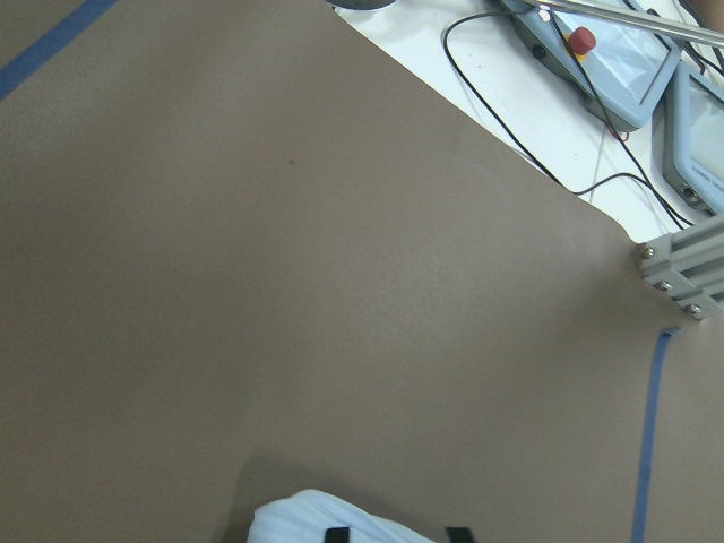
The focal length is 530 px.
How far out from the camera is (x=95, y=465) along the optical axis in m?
0.193

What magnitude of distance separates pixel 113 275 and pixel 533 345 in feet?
0.757

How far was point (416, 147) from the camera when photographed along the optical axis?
0.326m

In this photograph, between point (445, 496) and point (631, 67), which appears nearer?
point (445, 496)

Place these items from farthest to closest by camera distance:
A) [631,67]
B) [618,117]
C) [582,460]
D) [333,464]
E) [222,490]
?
[631,67] → [618,117] → [582,460] → [333,464] → [222,490]

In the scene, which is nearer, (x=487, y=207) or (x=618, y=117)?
(x=487, y=207)

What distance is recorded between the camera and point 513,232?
340 mm

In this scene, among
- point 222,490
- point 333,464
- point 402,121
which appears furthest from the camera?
point 402,121

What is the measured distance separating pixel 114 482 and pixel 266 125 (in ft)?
0.601

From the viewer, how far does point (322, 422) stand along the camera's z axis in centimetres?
23.9

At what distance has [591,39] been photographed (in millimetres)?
581

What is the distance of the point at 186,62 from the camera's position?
270mm

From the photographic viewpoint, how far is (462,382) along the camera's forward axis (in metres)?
0.282

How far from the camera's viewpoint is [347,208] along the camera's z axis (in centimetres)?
28.6

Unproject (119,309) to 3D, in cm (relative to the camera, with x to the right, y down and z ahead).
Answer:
(-10.0, 1.4, 21.6)

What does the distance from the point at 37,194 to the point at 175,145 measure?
0.064 m

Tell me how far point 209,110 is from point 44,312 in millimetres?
126

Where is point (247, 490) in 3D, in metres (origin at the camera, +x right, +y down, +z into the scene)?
(-0.047, 0.088, 0.215)

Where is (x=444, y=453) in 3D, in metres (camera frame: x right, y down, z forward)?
(0.040, 0.089, 0.262)

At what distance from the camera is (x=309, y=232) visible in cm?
27.0

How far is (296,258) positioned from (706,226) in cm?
27.6

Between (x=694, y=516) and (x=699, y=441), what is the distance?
0.169 feet

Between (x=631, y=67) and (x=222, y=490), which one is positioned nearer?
(x=222, y=490)
